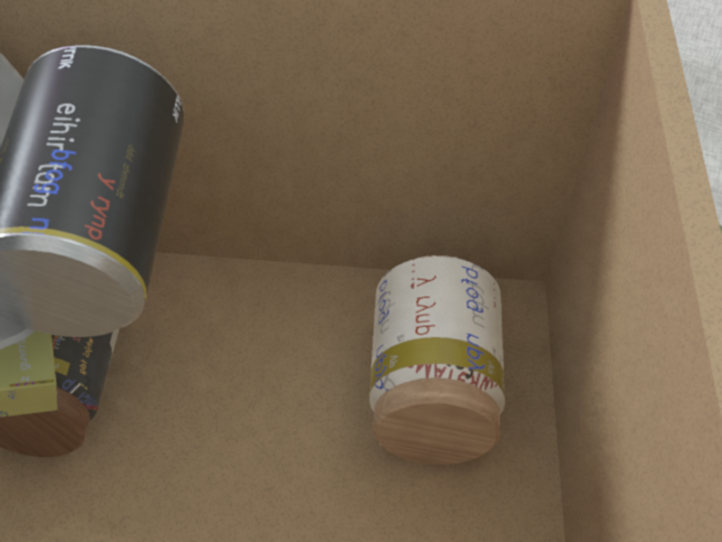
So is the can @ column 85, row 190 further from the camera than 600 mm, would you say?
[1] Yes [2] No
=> [2] No
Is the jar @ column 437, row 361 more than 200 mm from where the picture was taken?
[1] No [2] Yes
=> [2] Yes
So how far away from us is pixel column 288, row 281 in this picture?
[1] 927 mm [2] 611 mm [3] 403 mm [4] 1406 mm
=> [2] 611 mm
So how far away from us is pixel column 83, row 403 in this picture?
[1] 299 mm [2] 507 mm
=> [2] 507 mm
